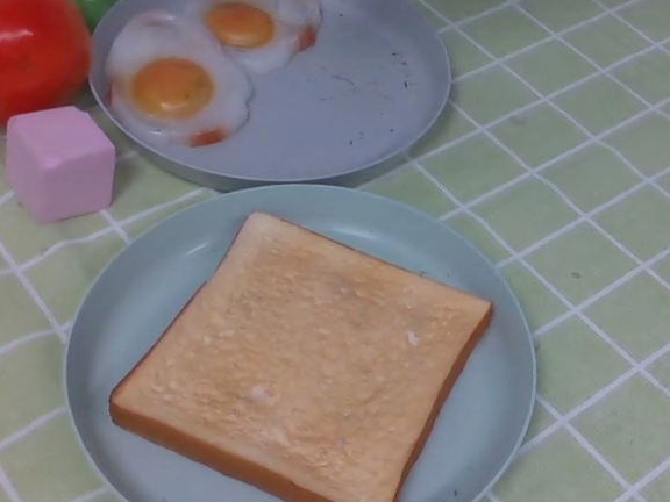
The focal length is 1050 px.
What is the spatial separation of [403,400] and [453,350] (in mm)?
35

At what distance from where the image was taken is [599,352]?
0.485m

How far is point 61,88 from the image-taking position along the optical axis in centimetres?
53.1

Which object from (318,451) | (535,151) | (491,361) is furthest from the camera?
(535,151)

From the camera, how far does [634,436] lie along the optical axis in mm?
452

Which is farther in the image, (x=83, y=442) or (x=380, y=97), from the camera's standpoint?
(x=380, y=97)

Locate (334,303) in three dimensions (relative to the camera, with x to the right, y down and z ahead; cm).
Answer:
(0.0, 2.2, 44.4)

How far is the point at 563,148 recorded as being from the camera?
23.38 inches

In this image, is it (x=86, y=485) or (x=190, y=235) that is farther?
(x=190, y=235)

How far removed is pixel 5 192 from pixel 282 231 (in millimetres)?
150

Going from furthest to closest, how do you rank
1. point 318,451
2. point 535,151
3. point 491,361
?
point 535,151
point 491,361
point 318,451

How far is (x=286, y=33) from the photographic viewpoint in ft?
2.060

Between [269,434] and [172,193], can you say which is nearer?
[269,434]

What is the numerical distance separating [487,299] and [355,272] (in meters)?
0.076

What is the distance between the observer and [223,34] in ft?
2.027

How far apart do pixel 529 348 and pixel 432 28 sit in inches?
9.74

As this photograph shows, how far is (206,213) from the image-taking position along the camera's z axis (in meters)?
0.505

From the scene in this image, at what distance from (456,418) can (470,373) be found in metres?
0.026

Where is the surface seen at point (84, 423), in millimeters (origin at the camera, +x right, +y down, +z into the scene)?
(-97, 67, 423)

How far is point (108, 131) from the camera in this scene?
569mm

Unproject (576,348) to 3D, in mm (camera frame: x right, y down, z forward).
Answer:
(113, 46, 487)

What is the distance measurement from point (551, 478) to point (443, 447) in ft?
0.153

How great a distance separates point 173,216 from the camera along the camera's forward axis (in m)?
0.495
